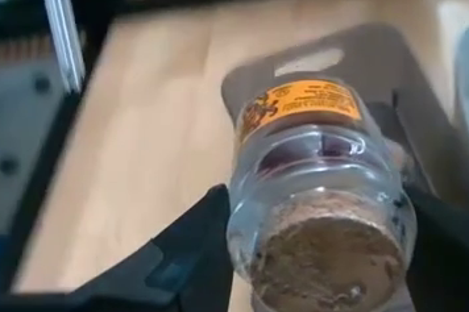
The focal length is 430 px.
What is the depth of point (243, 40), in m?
0.470
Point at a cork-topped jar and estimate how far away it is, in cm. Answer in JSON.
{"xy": [323, 219], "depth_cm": 7.9}
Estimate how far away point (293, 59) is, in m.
0.338
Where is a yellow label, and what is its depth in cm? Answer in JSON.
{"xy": [303, 95], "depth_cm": 10.7}
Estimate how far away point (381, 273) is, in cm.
8.4
